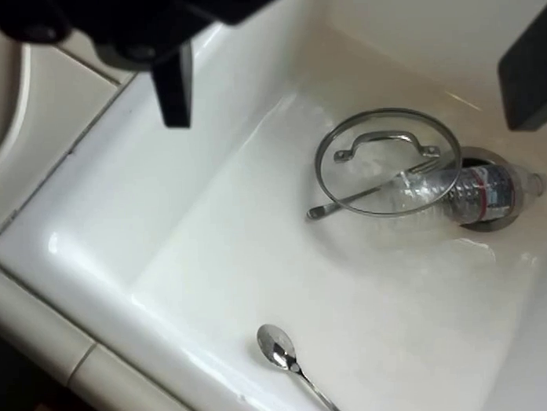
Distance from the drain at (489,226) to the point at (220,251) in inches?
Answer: Around 7.7 inches
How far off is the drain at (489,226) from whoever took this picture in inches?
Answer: Around 17.0 inches
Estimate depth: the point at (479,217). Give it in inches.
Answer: Around 16.7 inches
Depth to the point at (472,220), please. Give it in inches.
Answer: Around 16.7 inches
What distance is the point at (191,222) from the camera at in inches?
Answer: Around 16.2 inches
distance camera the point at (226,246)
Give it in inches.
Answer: Around 16.1 inches
